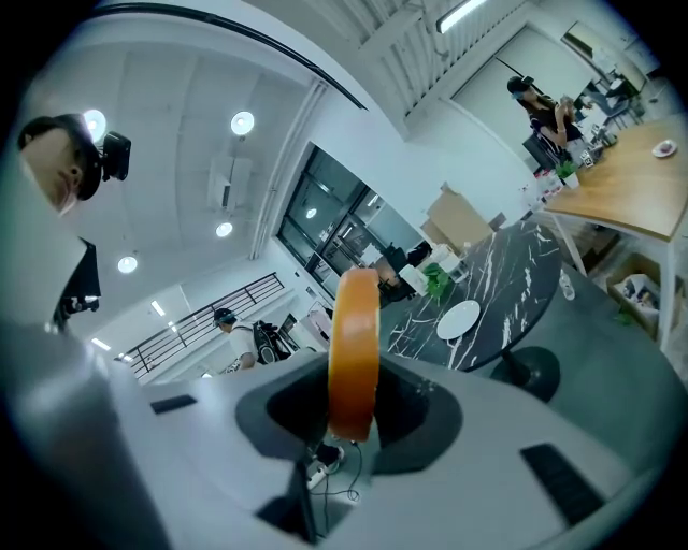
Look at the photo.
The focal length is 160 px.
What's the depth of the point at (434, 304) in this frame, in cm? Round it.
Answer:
66 centimeters or so.
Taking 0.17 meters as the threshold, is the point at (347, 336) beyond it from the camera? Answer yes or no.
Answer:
No
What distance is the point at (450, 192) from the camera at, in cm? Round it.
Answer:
Its depth is about 250 centimeters.
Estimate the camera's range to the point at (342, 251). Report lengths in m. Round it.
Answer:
The camera is 4.63 meters from the point at (342, 251).
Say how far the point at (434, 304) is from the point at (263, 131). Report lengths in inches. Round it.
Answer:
I get 194 inches.
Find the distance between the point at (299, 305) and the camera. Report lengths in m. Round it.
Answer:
The point at (299, 305) sits about 5.67 meters away.
